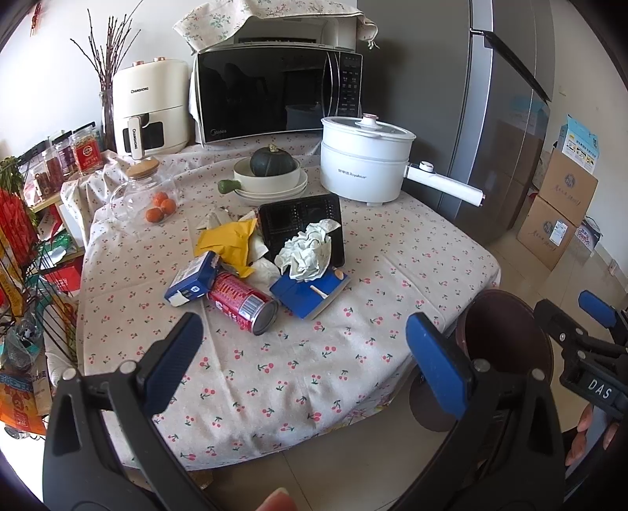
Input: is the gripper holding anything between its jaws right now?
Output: No, nothing is gripped between the jaws.
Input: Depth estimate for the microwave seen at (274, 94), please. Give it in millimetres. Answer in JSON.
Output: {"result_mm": 522}
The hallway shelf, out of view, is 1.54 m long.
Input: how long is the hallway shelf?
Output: 1.54 m
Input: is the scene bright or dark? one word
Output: Bright
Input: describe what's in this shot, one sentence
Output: A gripper faces a kitchen table with a patterned cloth, holding a pile of packaging and a can, with a white pot, bowls, a microwave and an air fryer behind.
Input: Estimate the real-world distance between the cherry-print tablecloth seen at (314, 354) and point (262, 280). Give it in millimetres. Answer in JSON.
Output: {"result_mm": 121}
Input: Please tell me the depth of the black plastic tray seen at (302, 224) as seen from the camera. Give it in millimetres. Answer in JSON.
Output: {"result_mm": 348}
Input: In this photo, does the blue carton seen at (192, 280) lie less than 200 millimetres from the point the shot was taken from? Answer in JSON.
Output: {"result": false}
